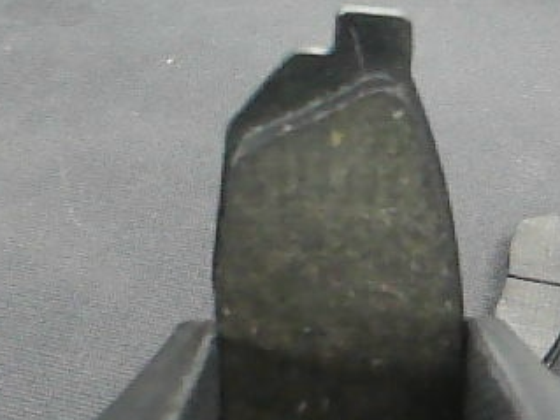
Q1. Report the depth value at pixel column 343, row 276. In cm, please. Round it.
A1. about 12 centimeters

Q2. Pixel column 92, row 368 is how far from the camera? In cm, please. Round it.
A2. about 43 centimeters

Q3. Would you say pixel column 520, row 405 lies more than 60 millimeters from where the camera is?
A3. yes

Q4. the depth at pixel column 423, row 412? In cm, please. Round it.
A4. about 12 centimeters

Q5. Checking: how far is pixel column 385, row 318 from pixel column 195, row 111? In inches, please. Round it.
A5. about 18 inches

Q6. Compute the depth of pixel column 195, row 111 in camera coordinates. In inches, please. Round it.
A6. about 22 inches

